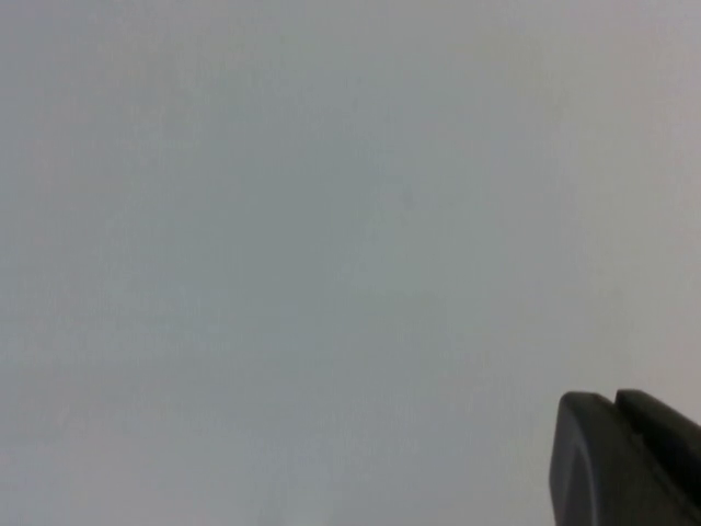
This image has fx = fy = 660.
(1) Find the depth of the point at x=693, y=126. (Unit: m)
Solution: I'd estimate 0.50 metres.
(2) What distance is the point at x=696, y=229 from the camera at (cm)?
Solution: I'd say 52 centimetres.
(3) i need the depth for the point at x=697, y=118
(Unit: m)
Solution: It's 0.50 metres away.
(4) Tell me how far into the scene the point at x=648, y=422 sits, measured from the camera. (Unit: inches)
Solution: Maybe 4 inches.
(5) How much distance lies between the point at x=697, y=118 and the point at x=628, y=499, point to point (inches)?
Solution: Best guess: 20 inches.
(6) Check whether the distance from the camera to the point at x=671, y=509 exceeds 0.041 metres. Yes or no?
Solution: yes
